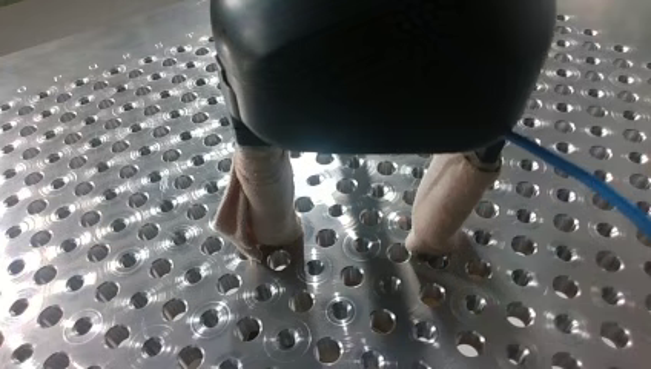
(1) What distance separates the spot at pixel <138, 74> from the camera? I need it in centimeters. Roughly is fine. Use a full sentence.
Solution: The z-distance from the camera to the spot at pixel <138, 74> is 27 cm.
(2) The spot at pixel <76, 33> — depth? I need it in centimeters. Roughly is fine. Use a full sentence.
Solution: In this image, the depth of the spot at pixel <76, 33> is roughly 31 cm.
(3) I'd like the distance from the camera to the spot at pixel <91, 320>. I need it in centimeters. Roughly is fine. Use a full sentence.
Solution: In camera coordinates, the spot at pixel <91, 320> has a depth of 16 cm.
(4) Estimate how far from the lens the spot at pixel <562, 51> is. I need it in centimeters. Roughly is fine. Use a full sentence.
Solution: From the lens, the spot at pixel <562, 51> is about 25 cm away.
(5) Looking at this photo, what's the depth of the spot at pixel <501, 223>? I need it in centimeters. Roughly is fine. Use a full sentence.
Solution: The camera is separated from the spot at pixel <501, 223> by 18 cm.
